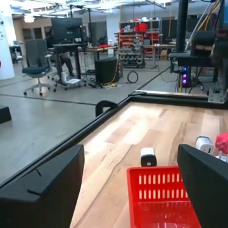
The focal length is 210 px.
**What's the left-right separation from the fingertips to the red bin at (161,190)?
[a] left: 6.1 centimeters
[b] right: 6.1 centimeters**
[b] right: 6.1 centimeters

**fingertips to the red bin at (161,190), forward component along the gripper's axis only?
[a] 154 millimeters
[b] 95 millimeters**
[a] 154 millimeters

